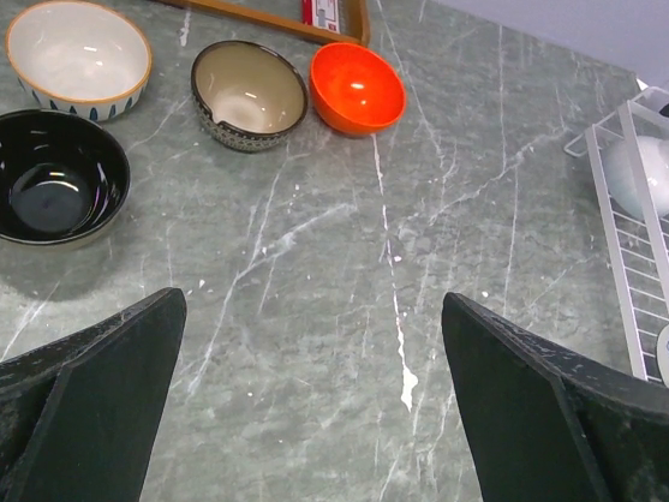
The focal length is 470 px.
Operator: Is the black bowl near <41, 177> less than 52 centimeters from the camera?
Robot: Yes.
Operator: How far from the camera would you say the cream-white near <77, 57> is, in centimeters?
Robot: Close to 41.7 centimeters.
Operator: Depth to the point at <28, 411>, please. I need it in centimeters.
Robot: Estimated at 6.9 centimeters.
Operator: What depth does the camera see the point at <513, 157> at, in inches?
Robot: Its depth is about 25.4 inches.
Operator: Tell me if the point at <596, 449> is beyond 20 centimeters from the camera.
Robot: No.
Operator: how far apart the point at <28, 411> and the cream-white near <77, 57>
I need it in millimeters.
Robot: approx 445 millimeters
